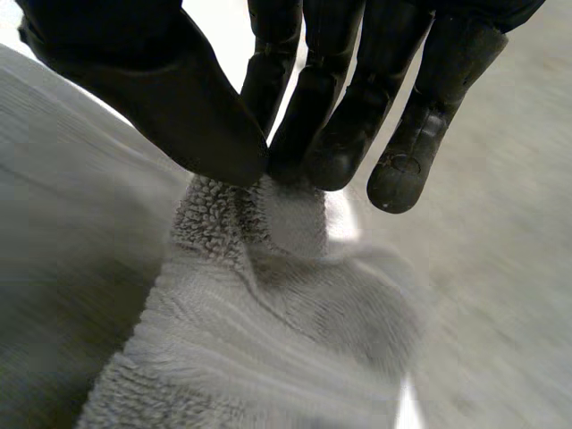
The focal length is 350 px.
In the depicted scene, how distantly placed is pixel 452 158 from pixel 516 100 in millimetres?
137

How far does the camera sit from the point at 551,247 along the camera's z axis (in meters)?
0.522

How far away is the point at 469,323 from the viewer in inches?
21.99

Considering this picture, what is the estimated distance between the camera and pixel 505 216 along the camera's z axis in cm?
56.6

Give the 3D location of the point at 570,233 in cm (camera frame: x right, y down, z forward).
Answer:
(42.3, 3.3, 51.3)

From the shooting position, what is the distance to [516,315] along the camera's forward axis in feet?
1.727

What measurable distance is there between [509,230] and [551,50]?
31.3 centimetres

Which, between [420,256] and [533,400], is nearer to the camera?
[533,400]

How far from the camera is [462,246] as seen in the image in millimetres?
592

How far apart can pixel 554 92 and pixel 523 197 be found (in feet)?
0.591

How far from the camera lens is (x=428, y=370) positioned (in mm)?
575

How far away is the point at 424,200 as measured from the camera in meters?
0.645

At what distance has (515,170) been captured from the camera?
573mm

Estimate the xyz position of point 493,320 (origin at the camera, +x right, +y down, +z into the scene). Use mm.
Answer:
(327, 169, 541)

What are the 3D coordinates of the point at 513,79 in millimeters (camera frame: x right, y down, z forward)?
(402, -231, 608)

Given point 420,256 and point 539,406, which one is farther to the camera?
point 420,256

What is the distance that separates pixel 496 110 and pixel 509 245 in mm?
239

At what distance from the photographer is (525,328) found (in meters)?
0.516

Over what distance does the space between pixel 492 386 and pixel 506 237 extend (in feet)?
0.749
